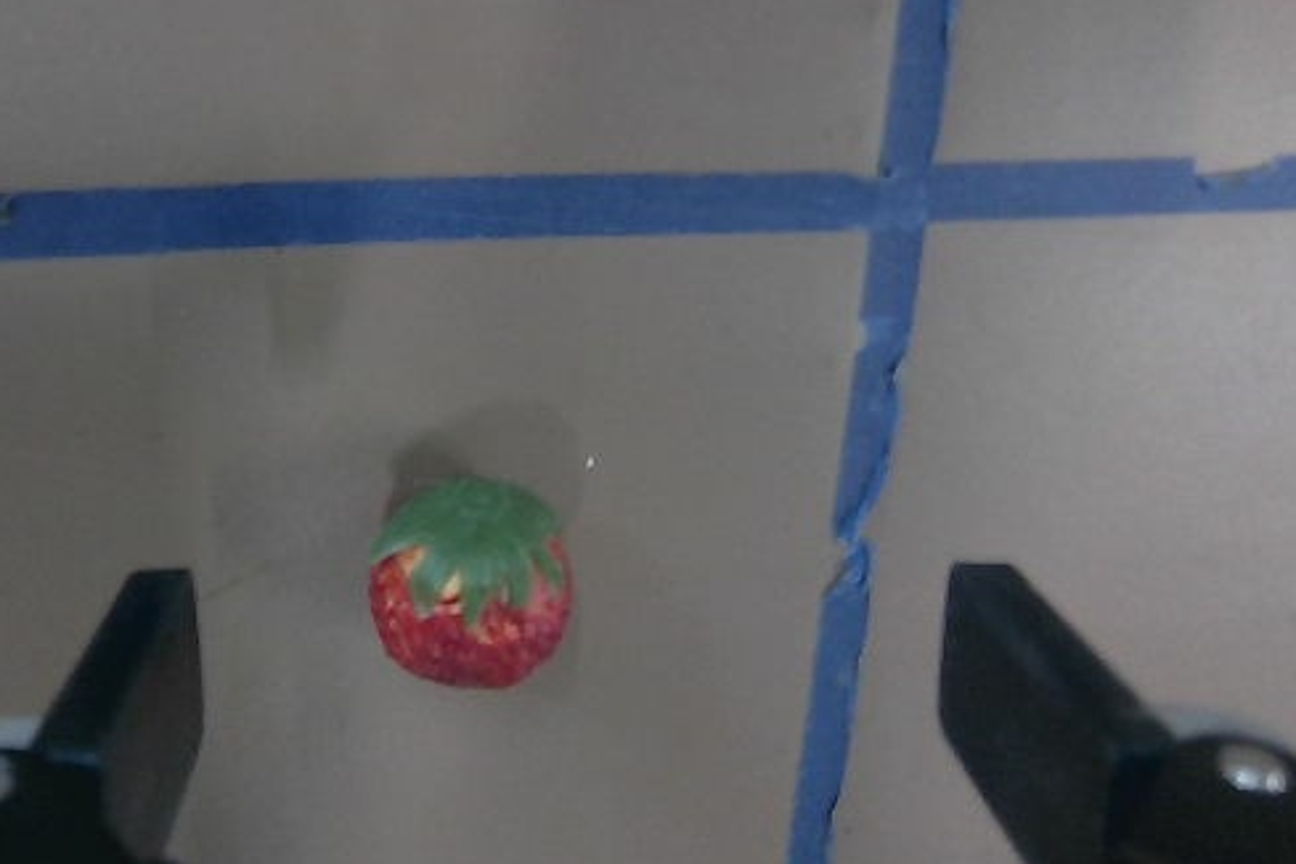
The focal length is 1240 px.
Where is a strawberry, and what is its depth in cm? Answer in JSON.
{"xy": [470, 584], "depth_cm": 18.2}
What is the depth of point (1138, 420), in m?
0.224
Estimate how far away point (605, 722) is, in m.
0.221
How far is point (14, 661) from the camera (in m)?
0.195
